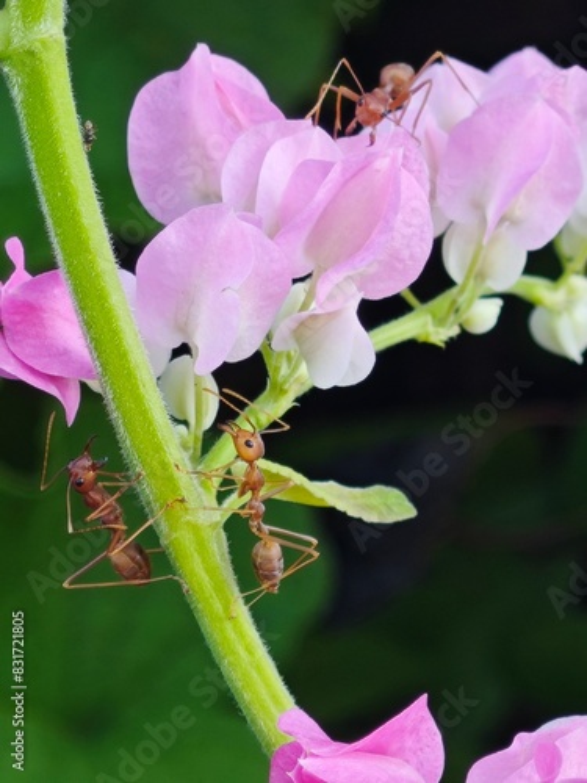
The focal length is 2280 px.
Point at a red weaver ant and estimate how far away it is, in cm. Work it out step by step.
Pixel: (257, 506)
Endpoints: (229, 389), (277, 591)
Size in the image = √((277 - 229)² + (591 - 389)²) = 208 px
Actual size ≈ 1.1 cm
Depth = focal length · actual size / size in the image = 2280 · 1.1 / 208 = 12.1 cm
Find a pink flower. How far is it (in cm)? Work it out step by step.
Pixel: (352, 252)
Endpoints: (315, 384), (390, 137)
Size in the image = √((390 - 315)² + (384 - 137)²) = 258 px
Actual size ≈ 1.3 cm
Depth = focal length · actual size / size in the image = 2280 · 1.3 / 258 = 11.5 cm
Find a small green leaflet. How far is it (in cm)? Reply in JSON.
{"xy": [340, 495], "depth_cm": 11.7}
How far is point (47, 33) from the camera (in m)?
0.109
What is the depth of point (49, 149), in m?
0.109
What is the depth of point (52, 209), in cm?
10.9
